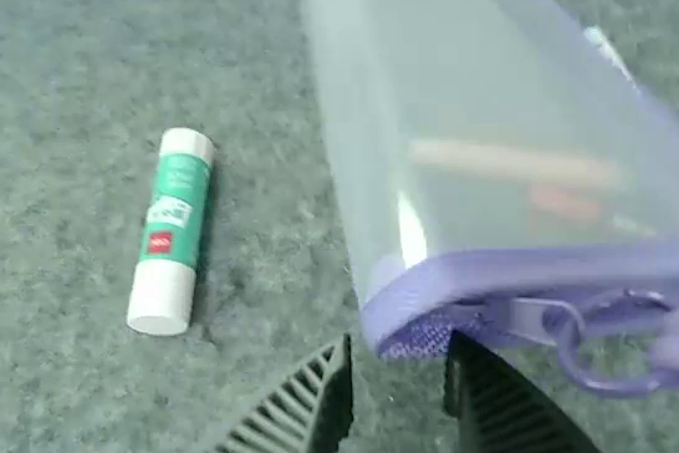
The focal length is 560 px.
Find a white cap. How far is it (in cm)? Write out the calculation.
Location: (162, 296)
Edge pixels: (155, 335), (166, 260)
Apparent size = √((166 − 155)² + (335 − 260)²) = 76 px
True size ≈ 2.7 cm
Depth = focal length × true size ÷ apparent size = 560 × 2.7 ÷ 76 = 19.9 cm
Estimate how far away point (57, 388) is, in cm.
19.6
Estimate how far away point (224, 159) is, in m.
0.238
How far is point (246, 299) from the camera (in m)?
0.207
